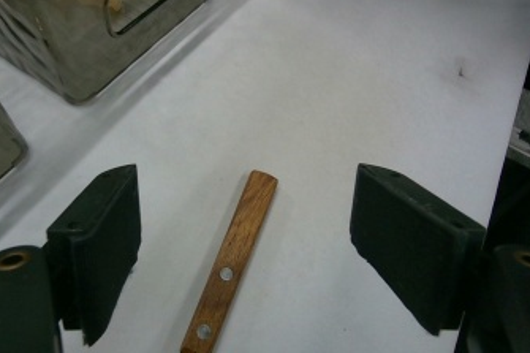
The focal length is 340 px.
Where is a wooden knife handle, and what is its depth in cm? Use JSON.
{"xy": [231, 261], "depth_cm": 16.5}
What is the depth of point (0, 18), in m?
0.178
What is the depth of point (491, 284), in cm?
6.2
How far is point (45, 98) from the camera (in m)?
0.210
